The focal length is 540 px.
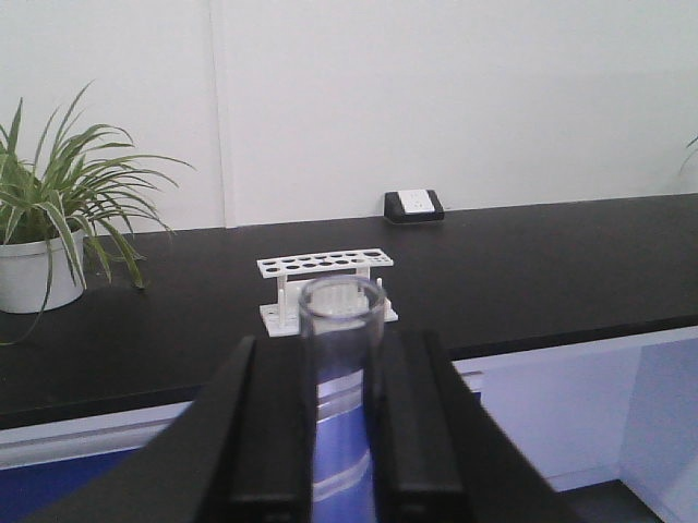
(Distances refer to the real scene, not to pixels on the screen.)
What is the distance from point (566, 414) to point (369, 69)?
1.058 metres

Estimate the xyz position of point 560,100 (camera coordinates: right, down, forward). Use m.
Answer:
(0.643, -0.399, 1.558)

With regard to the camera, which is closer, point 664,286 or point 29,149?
point 664,286

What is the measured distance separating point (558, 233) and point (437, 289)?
51.2 cm

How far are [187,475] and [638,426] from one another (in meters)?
1.761

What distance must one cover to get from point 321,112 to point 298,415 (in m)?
1.341

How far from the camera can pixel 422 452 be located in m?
0.078

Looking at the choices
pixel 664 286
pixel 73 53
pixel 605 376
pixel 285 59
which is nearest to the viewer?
pixel 664 286

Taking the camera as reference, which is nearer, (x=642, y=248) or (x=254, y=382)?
(x=254, y=382)

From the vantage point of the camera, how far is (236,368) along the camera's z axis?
99 mm

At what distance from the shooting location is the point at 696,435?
53.89 inches

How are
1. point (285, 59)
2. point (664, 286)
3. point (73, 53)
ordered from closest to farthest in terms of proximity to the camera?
1. point (664, 286)
2. point (73, 53)
3. point (285, 59)

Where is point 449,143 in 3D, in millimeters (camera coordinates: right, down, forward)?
(317, -268, 1504)

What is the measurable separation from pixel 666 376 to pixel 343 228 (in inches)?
36.84

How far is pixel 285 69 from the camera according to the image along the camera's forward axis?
1.327 m

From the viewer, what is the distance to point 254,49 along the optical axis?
1.294 m

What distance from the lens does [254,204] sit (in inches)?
55.38

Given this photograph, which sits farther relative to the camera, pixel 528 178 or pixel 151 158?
pixel 528 178

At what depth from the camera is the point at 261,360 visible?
0.104 meters

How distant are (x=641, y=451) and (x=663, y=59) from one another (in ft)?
3.738

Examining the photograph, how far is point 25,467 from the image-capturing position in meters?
0.714

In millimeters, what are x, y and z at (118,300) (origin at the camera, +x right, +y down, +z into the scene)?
(-387, 108, 961)

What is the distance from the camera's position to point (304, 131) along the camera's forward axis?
1.385 metres
